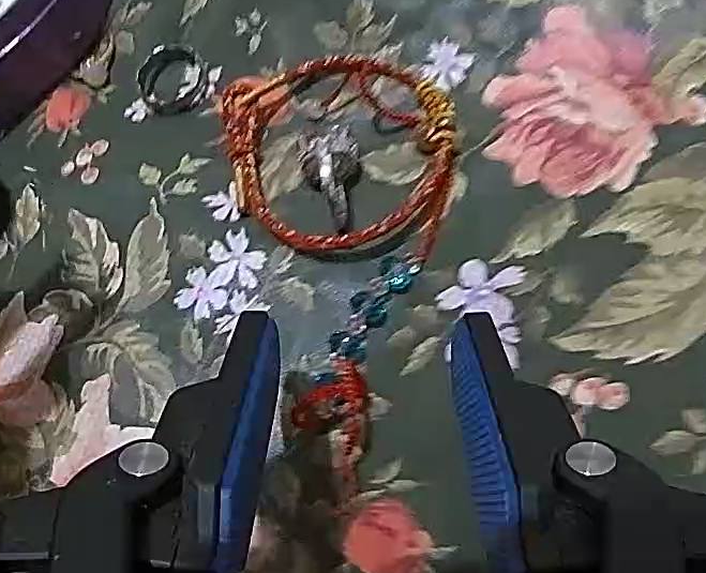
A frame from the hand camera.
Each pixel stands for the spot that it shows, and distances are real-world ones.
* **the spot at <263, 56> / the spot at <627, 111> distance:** 0.102 m
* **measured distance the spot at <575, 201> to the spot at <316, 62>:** 0.081 m
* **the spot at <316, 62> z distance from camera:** 0.173 m
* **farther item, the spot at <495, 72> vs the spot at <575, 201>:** the spot at <495, 72>
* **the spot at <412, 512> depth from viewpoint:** 0.120 m
